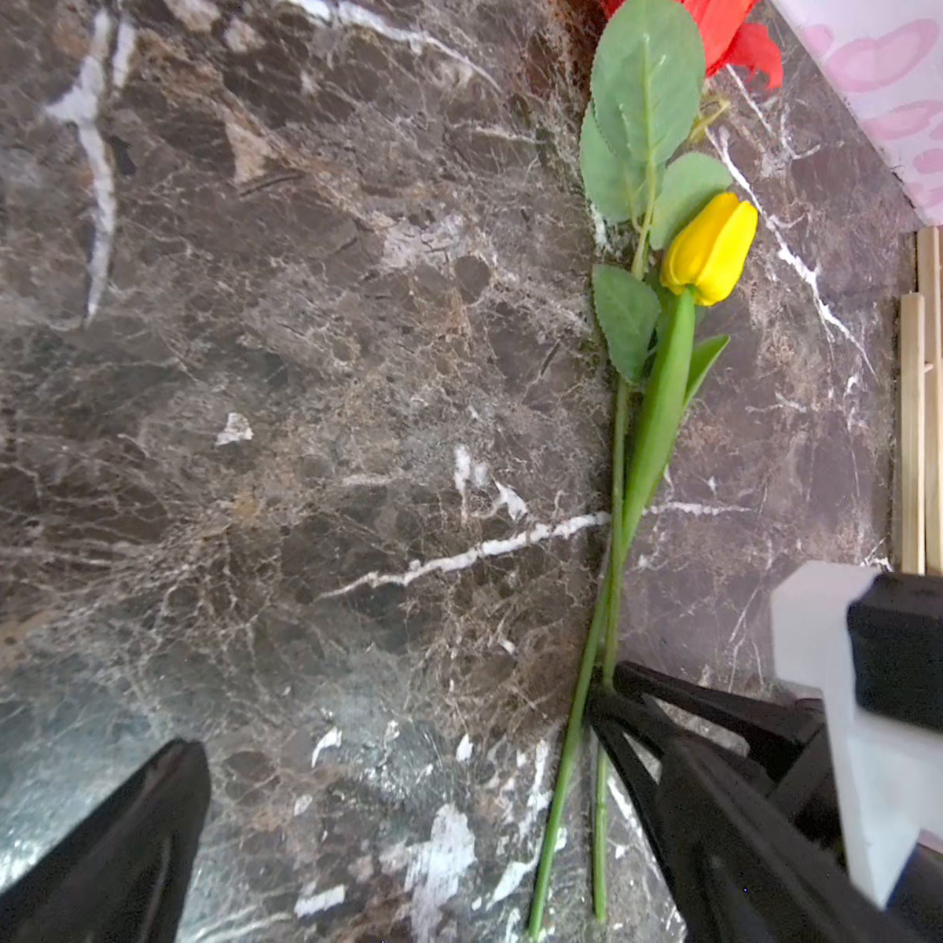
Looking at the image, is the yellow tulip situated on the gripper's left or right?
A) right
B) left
A
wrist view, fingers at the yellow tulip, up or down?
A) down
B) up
B
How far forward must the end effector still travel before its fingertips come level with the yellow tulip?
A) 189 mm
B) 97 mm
A
